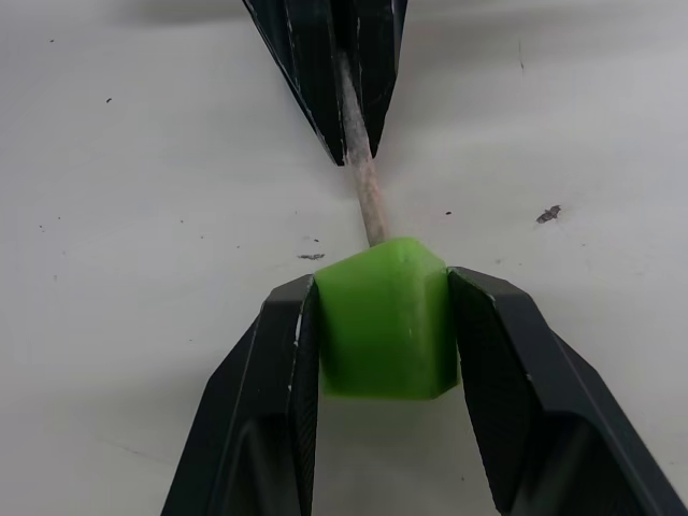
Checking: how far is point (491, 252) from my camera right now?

10.4 cm

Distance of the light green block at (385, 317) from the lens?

8.0 cm

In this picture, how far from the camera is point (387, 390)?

8.0 cm

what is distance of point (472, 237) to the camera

10.5 cm

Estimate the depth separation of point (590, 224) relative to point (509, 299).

3.4 cm

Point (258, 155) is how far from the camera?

11.3 cm

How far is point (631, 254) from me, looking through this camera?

10.4 cm

